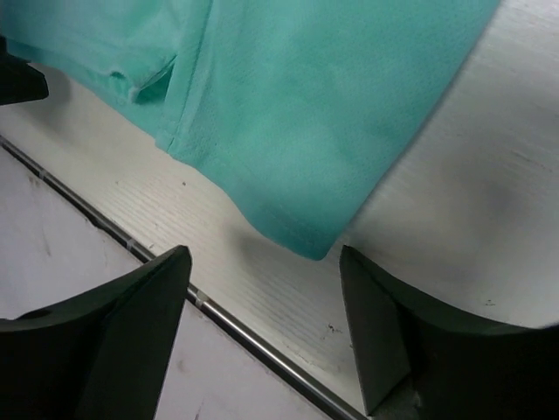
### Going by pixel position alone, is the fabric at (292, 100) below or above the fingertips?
above

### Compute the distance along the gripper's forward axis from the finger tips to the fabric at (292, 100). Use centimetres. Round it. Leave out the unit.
4

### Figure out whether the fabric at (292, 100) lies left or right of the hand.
right

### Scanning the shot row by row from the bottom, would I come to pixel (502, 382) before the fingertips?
yes

